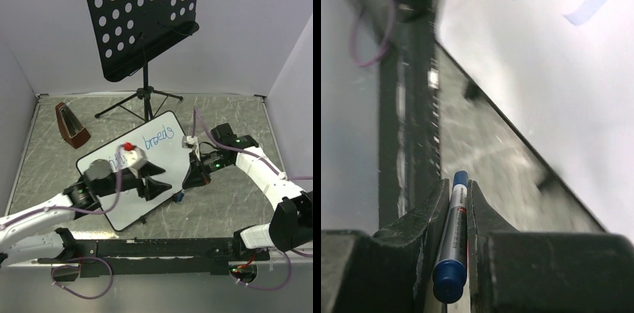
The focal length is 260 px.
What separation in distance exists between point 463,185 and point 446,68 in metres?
0.276

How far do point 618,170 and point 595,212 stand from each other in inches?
1.99

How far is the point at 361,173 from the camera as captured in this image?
424 mm

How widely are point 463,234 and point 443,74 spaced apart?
0.318 m

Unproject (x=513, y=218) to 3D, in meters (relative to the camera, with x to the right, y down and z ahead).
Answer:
(0.042, 0.072, 0.303)

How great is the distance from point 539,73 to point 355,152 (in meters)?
0.343

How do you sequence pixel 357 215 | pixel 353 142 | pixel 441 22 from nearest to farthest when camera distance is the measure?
pixel 441 22, pixel 357 215, pixel 353 142

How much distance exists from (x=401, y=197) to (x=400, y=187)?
15mm

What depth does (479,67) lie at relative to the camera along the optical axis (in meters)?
0.310

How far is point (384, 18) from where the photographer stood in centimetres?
44.9

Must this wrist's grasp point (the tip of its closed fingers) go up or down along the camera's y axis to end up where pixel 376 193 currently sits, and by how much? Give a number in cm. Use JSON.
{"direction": "down", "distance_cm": 4.2}

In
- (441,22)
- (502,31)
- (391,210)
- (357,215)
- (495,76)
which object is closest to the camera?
(502,31)

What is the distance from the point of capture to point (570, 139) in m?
0.227

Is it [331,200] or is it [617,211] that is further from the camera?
[331,200]

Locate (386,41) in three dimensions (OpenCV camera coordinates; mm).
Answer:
(-159, -200, 438)

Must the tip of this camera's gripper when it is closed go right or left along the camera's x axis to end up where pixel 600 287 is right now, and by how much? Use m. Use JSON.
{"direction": "right", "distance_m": 0.026}

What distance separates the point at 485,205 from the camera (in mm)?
108

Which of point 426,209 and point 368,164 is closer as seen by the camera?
point 426,209

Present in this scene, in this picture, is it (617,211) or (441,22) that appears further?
(441,22)

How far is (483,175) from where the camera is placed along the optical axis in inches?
12.88

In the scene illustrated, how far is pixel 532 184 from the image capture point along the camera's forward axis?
298mm

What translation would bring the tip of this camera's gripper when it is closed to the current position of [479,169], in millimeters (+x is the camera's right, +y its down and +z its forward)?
(13, -1, 182)

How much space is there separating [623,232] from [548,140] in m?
0.101

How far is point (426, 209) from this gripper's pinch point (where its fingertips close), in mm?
48

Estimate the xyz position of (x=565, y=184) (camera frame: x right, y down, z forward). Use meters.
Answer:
(0.085, 0.027, 0.251)

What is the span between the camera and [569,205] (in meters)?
0.278

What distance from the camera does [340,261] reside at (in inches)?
1.26
